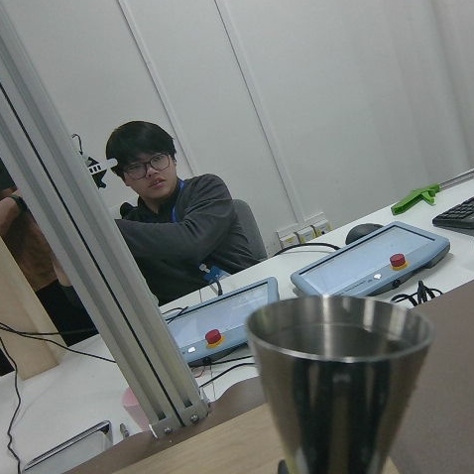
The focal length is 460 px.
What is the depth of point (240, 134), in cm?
236.4
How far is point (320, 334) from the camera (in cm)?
18.1
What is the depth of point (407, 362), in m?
0.137
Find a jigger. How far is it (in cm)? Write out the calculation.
Pixel: (339, 359)
Opposite edges: (262, 385), (414, 385)
Size in the image = 414 − 262 = 152 px
Real size ≈ 4.8 cm
Distance from the camera = focal length × real size / size in the image = 460 × 4.8 / 152 = 14.5 cm
